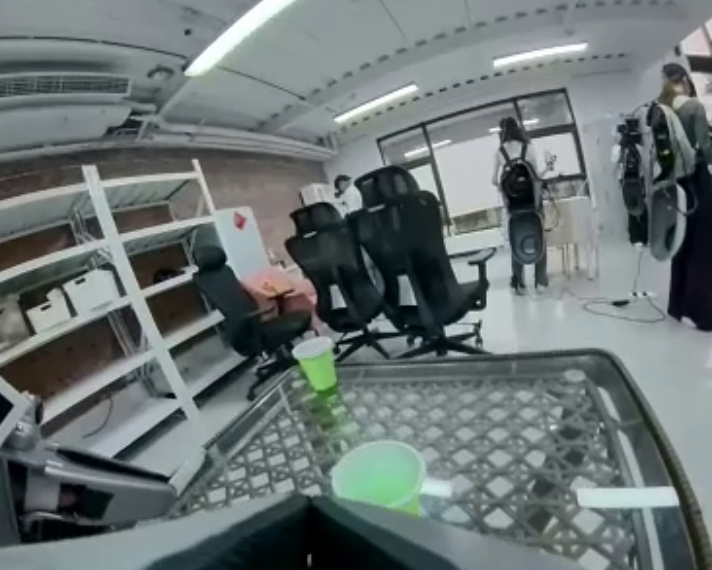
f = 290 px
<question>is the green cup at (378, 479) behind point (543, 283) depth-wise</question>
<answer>no</answer>
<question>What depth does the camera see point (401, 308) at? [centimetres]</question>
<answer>157.6 cm</answer>
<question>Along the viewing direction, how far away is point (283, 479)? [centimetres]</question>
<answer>31.6 cm</answer>
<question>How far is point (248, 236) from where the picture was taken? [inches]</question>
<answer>114.5 in</answer>
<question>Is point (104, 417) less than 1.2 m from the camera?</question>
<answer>no</answer>
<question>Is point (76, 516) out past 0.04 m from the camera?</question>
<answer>yes</answer>
